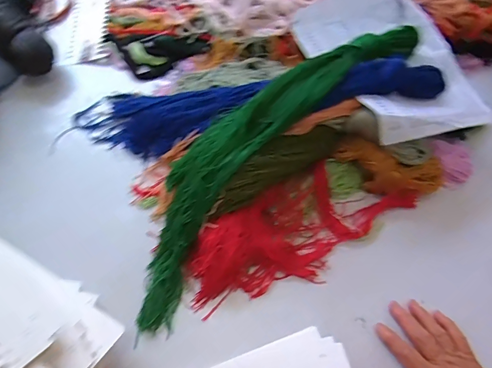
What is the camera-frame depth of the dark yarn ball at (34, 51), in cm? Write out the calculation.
Opposite edges: (29, 27), (29, 75)
Real size across the view ~ 8.1 cm
Size in pixels = 75 - 27 = 48 px
Focal length ~ 350 px
Distance = focal length * real size / size in pixels = 350 * 8.1 / 48 = 59.1 cm
